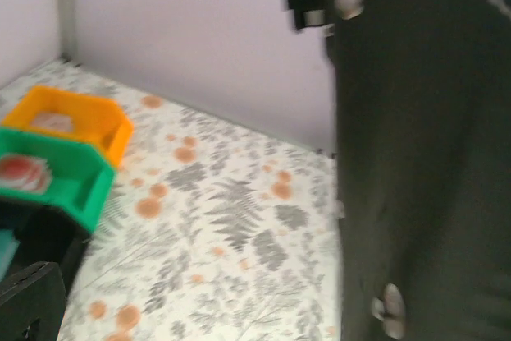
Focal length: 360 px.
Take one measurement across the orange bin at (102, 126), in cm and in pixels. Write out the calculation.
Actual size ≈ 18.4 cm
Edge pixels: (22, 99), (129, 139)
Size in the image = √((129 − 22)² + (139 − 99)²) = 114 px
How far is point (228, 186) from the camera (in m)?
0.65
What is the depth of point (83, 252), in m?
0.46
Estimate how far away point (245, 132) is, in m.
0.78
